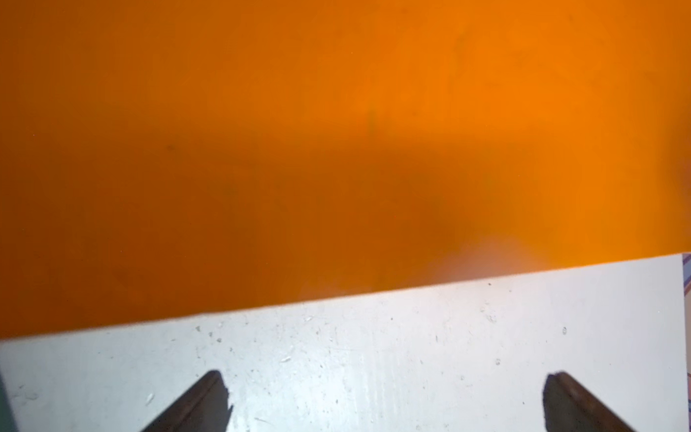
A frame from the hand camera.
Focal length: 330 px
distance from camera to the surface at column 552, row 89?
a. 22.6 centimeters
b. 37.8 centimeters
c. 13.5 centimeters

c

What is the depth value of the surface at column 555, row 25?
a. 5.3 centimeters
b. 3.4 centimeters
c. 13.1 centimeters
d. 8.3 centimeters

c

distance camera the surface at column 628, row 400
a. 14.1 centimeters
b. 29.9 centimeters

b

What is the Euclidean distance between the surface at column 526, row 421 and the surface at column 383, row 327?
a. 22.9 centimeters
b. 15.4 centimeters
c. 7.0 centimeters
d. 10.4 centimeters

b

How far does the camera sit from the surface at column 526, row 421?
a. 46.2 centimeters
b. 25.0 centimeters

b

